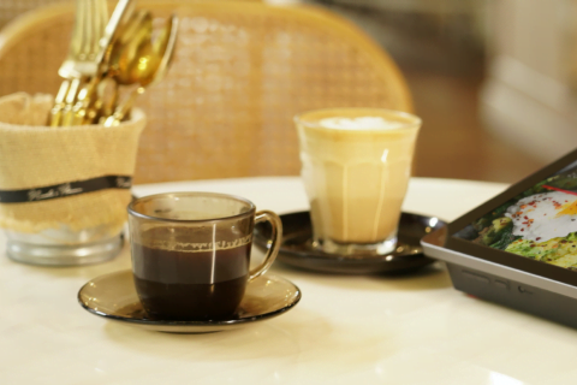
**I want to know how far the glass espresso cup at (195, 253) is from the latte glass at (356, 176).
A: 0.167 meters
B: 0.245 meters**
A

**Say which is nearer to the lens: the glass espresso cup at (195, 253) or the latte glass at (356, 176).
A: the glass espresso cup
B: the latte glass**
A

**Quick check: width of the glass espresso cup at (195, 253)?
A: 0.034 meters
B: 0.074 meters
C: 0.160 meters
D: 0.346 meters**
B

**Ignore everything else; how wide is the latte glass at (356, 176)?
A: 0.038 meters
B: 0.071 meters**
B

